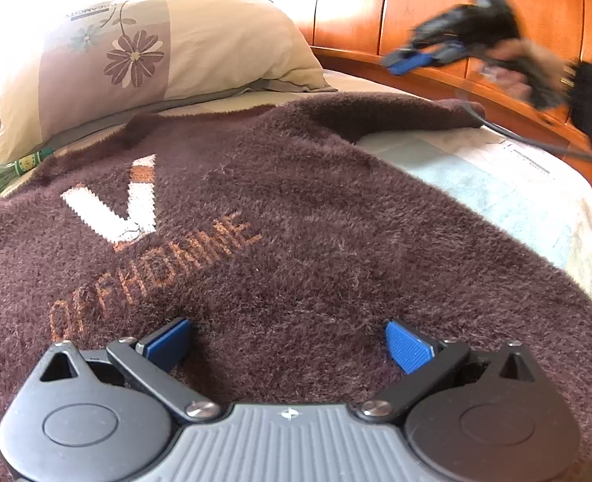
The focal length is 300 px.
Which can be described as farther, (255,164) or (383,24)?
(383,24)

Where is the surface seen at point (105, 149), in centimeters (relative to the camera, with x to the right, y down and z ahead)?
(-22.1, -10.9, 28.4)

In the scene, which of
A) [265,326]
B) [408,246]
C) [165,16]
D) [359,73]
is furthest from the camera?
[359,73]

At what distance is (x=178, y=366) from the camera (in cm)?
11.6

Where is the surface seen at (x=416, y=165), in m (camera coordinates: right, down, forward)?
(0.128, -0.081, 0.292)

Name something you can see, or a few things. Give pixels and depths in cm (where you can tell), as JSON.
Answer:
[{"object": "orange wooden headboard", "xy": [409, 11], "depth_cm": 54.2}, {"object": "green bottle", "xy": [9, 173]}, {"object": "fuzzy dark brown sweater", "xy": [293, 221], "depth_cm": 19.4}, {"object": "beige flowered pillow", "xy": [153, 53], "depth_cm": 38.1}]

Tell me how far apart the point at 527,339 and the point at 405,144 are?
26.6 cm

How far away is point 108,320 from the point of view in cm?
13.0

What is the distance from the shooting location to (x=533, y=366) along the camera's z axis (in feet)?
0.201

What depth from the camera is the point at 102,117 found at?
0.392 m

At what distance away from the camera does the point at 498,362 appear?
68mm

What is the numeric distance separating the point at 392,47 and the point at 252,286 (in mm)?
768

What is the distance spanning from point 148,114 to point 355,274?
332 mm

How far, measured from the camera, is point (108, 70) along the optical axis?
352 millimetres

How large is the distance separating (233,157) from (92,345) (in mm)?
188

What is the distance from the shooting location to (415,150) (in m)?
0.320

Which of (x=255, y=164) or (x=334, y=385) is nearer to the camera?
(x=334, y=385)

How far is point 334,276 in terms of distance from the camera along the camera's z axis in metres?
0.162
